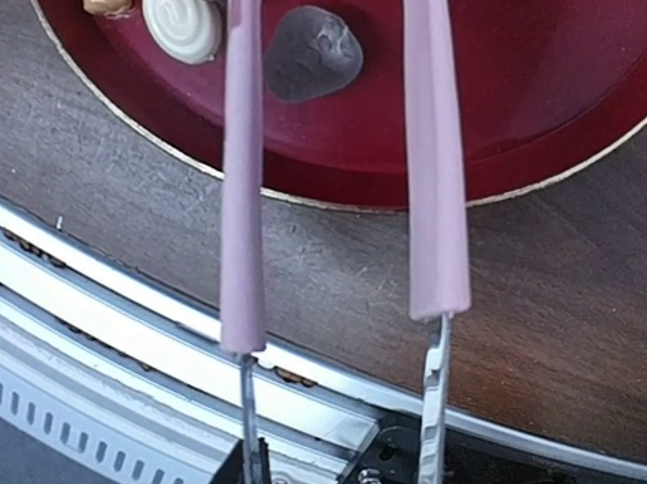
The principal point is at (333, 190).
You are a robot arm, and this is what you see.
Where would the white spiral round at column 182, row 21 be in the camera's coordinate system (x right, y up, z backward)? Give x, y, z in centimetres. -5.4, 6.0, -16.8
